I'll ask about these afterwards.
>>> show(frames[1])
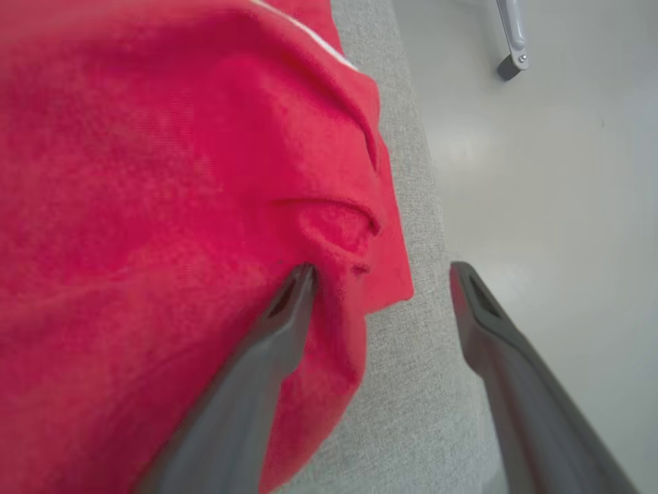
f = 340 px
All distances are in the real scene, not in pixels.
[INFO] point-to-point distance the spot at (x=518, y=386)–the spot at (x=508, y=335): 0.5 in
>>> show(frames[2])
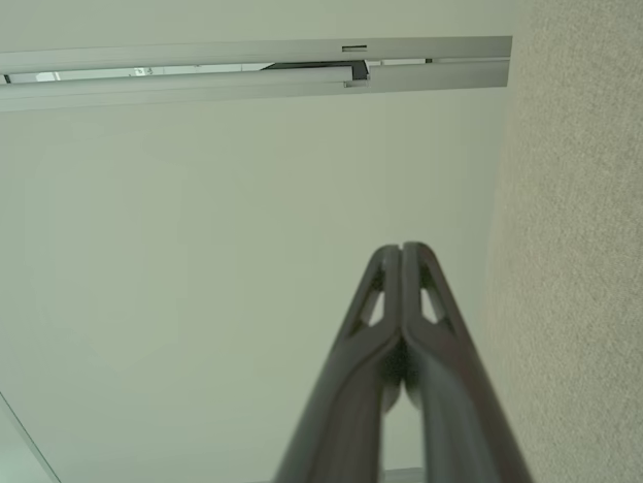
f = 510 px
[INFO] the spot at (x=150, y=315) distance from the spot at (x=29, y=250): 8.6 in
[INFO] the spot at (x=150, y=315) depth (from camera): 37.6 in
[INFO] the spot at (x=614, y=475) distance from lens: 9.2 in
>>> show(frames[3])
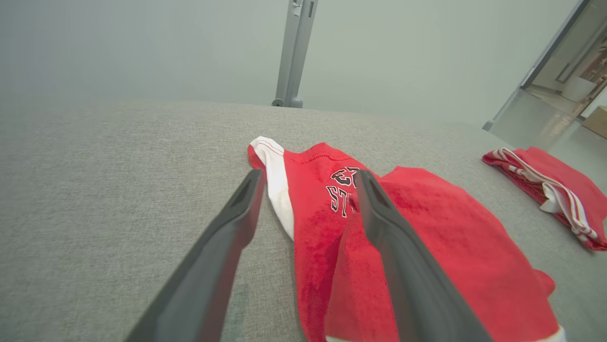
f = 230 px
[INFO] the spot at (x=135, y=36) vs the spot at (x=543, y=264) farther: the spot at (x=135, y=36)
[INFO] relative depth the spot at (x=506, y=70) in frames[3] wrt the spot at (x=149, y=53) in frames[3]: 14.1 in
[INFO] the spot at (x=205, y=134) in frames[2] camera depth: 30.0 in
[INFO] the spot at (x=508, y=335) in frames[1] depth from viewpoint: 2.8 in
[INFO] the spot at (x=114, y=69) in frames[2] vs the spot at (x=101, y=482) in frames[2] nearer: the spot at (x=114, y=69) in frames[2]
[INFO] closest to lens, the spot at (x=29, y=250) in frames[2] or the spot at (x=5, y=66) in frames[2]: the spot at (x=5, y=66) in frames[2]
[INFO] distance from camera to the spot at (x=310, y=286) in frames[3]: 5.8 in
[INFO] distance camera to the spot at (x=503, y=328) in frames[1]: 2.9 in
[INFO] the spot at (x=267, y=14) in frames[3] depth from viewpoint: 22.1 in
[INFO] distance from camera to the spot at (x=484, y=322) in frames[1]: 3.0 in
